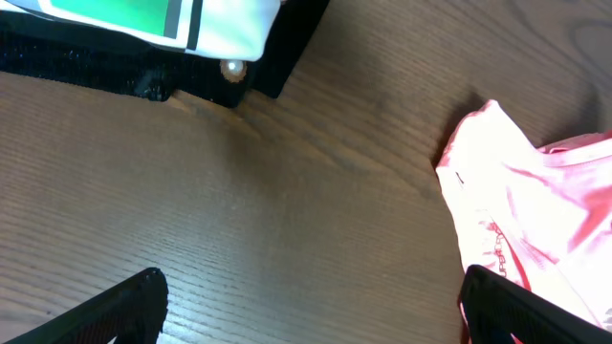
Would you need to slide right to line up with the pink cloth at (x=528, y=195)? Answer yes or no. yes
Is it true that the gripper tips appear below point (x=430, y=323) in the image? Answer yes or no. no
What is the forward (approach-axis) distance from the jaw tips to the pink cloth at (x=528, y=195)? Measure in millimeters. about 210 millimeters
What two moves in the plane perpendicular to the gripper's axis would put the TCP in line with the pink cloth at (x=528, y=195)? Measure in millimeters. 231 millimeters right, 92 millimeters down
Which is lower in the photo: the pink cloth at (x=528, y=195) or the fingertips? the fingertips
